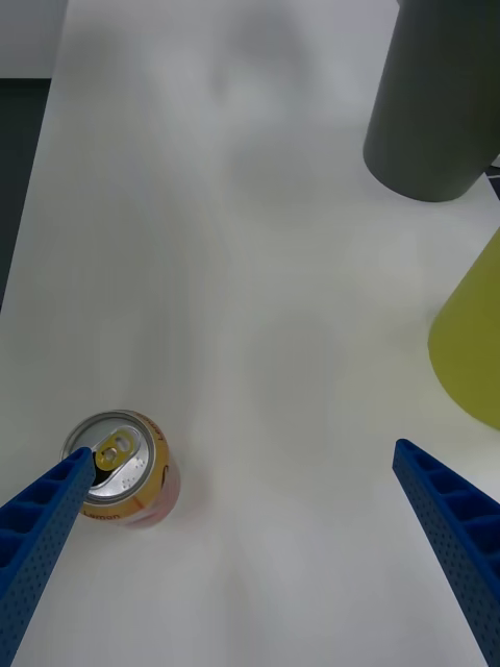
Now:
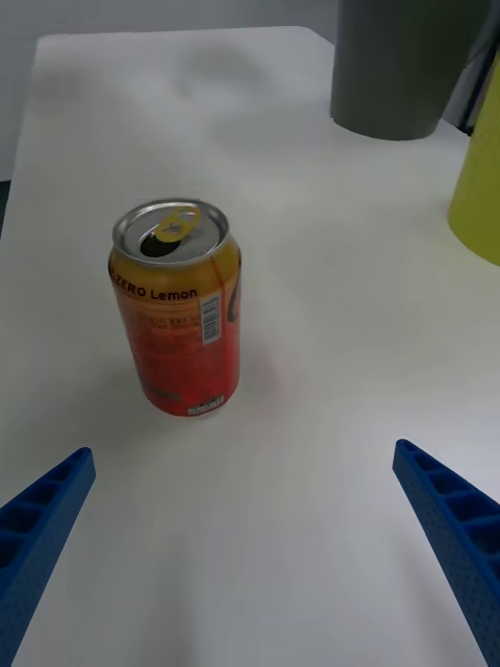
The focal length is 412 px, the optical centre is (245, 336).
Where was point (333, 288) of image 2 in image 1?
[292, 403]
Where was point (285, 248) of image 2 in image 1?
[262, 345]
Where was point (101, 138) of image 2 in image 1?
[118, 157]
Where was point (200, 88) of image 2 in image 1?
[235, 83]
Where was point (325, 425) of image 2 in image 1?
[239, 555]
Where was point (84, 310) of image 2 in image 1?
[68, 396]
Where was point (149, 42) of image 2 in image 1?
out of view
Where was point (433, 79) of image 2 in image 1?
[470, 154]
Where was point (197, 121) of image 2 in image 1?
[220, 141]
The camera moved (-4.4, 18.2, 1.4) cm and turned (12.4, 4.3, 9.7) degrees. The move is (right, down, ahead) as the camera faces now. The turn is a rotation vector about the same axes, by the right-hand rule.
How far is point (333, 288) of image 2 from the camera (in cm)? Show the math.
Same point in image 1: (292, 403)
Lens distortion: small
Corrected for the turn = (292, 403) rotated by (-12.4, -4.3, -9.7) degrees = (282, 491)
Shift in y = 491 - 288 = 203 px
Pixels from centre = 491 - 336 = 155 px
Depth = (focal length * move down - pixels from centre * move ahead) / shift = (412 * 18.2 - 155 * 1.4) / 203 = (7498.4 - 217) / 203 = 7281.4 / 203 = 35.9 cm
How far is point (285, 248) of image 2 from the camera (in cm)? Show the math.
Same point in image 1: (262, 345)
Lens distortion: small
Corrected for the turn = (262, 345) rotated by (-12.4, -4.3, -9.7) degrees = (240, 435)
Shift in y = 435 - 248 = 187 px
Pixels from centre = 435 - 336 = 99 px
Depth = (focal length * move down - pixels from centre * move ahead) / shift = (412 * 18.2 - 99 * 1.4) / 187 = (7498.4 - 138.6) / 187 = 7359.8 / 187 = 39.4 cm
